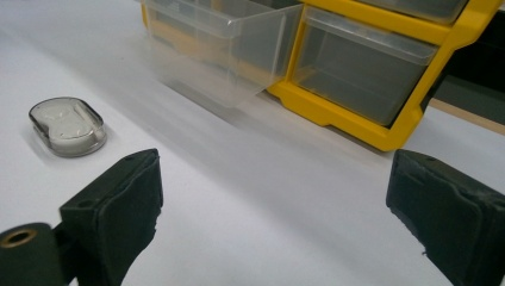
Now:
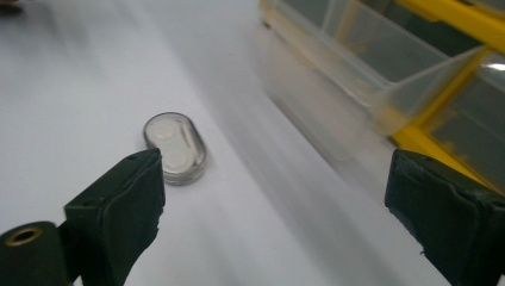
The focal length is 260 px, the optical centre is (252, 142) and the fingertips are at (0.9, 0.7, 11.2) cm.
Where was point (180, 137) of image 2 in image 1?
[73, 115]
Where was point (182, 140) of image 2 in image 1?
[76, 116]
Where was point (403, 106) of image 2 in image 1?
[265, 63]
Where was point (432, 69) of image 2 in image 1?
[266, 13]
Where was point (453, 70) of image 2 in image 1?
[291, 24]
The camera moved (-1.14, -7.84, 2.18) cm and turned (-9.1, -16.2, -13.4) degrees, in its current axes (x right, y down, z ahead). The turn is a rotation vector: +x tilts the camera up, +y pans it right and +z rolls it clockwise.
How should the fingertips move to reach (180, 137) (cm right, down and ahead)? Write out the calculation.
Same point in image 1: (73, 115)
Lens distortion: small
With the camera's turn undone = (73, 115) rotated by (9.1, 16.2, 13.4) degrees = (175, 49)
Disparity in y = 49 - 137 = -88 px
Pixels from centre = 49 - 142 = -93 px
Depth = (focal length × move down - pixels from centre × move ahead) / disparity = (260 × (-7.84) - (-93) × 2.18) / (-88) = (-2038.4 - (-202.74)) / (-88) = -1835.66 / (-88) = 20.9 cm
Right of the camera = (x - centre x) × depth / focal length = (180 - 252) × 20.9 / 260 = -5.8 cm
Down from the camera = (y - centre y) × depth / focal length = (137 - 142) × 20.9 / 260 = -0.4 cm
Offset = (right, down, depth) - fingertips = (-5.8, -0.4, 20.9) - (0.9, 0.7, 11.2) = (-6.7, -1.1, 9.7) cm
Would closing now pinch that exact spot? no
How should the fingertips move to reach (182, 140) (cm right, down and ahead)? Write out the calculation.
Same point in image 1: (76, 116)
Lens distortion: small
With the camera's turn undone = (76, 116) rotated by (9.1, 16.2, 13.4) degrees = (177, 51)
Disparity in y = 51 - 140 = -89 px
Pixels from centre = 51 - 142 = -91 px
Depth = (focal length × move down - pixels from centre × move ahead) / disparity = (260 × (-7.84) - (-91) × 2.18) / (-89) = (-2038.4 - (-198.38)) / (-89) = -1840.02 / (-89) = 20.7 cm
Right of the camera = (x - centre x) × depth / focal length = (182 - 252) × 20.7 / 260 = -5.6 cm
Down from the camera = (y - centre y) × depth / focal length = (140 - 142) × 20.7 / 260 = -0.2 cm
Offset = (right, down, depth) - fingertips = (-5.6, -0.2, 20.7) - (0.9, 0.7, 11.2) = (-6.5, -0.9, 9.5) cm
Would closing now pinch that exact spot? no
